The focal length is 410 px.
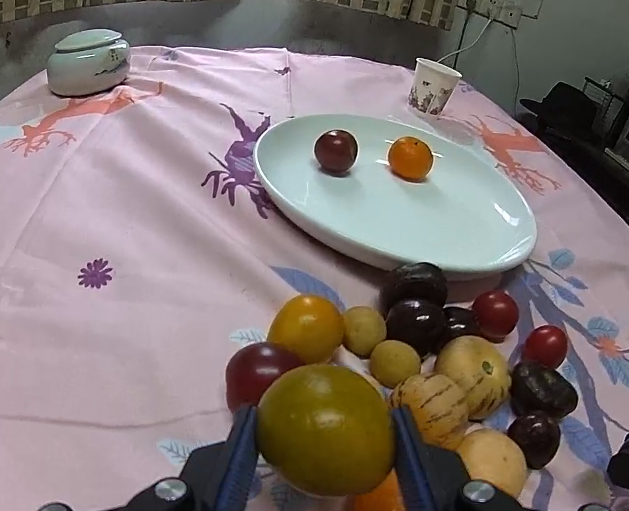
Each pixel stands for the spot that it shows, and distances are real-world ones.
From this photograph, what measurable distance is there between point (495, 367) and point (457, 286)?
0.096 m

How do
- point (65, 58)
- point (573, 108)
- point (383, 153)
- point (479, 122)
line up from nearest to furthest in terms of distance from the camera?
point (383, 153) < point (65, 58) < point (479, 122) < point (573, 108)

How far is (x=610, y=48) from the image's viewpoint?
114.8 cm

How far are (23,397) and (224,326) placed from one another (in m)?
0.125

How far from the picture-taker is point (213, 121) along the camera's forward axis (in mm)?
448

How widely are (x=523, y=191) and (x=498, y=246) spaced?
165 millimetres

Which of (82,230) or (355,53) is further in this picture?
(355,53)

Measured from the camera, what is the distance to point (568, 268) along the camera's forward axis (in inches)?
13.39

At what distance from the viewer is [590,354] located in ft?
0.843

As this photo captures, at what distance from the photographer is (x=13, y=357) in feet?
0.597

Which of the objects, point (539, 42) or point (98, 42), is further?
point (539, 42)

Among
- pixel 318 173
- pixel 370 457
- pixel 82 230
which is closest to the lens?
pixel 370 457

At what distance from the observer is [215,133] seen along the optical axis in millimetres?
425

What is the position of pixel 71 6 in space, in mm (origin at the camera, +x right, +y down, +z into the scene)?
(-707, -761, 874)

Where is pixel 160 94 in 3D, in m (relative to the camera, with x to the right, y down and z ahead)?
(-0.212, -0.229, 0.509)

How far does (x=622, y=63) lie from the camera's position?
1.165 m

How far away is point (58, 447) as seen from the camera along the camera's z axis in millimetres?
151

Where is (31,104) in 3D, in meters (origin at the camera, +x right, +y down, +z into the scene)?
(-0.406, -0.234, 0.456)

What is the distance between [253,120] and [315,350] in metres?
0.338

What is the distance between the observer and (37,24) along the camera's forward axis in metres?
0.899

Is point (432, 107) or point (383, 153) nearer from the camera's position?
point (383, 153)

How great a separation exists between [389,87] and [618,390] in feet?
1.936

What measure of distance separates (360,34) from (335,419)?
1304 millimetres
